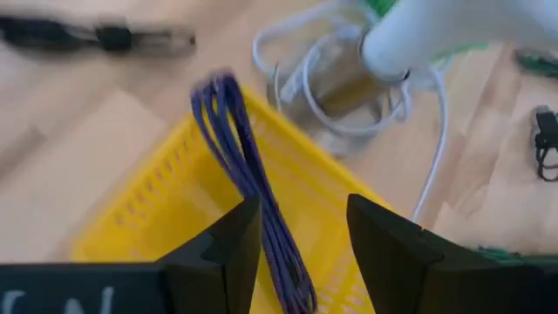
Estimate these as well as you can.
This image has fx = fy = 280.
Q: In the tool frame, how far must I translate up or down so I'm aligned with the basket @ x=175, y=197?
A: Down by 31 millimeters.
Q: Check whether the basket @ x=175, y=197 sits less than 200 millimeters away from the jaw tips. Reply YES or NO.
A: YES.
